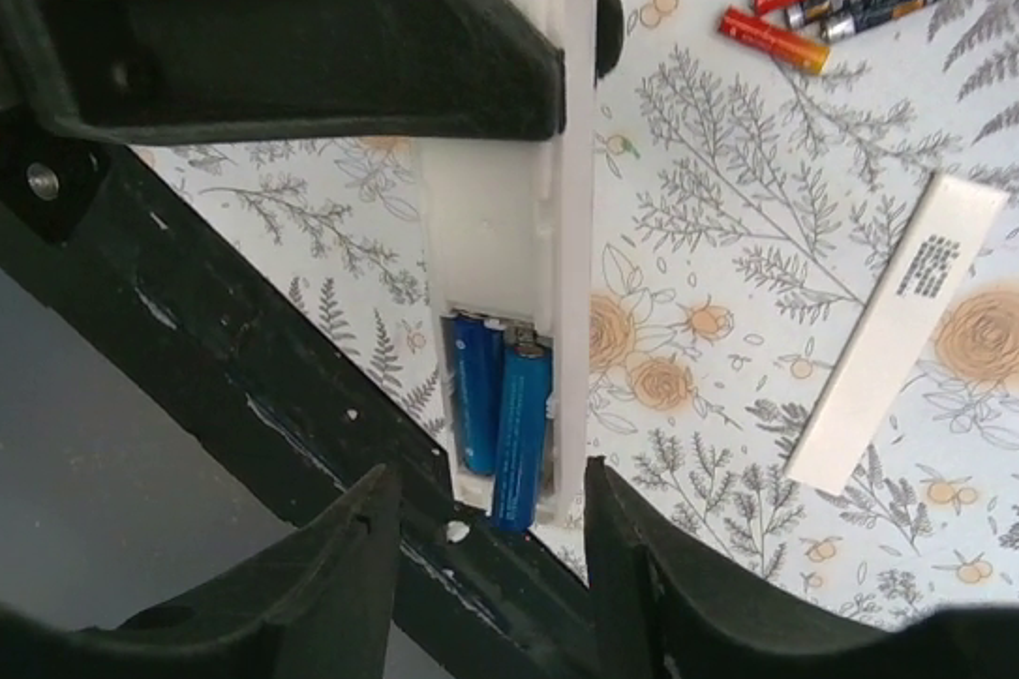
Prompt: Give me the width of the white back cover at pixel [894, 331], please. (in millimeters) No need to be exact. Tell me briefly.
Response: Probably around 29 mm.

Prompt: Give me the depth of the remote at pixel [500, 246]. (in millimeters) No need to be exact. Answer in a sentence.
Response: I'd estimate 134 mm.

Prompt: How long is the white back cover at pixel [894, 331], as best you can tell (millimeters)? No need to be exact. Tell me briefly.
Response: Around 149 mm long.

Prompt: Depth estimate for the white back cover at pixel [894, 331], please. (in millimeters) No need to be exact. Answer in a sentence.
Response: Its depth is about 315 mm.

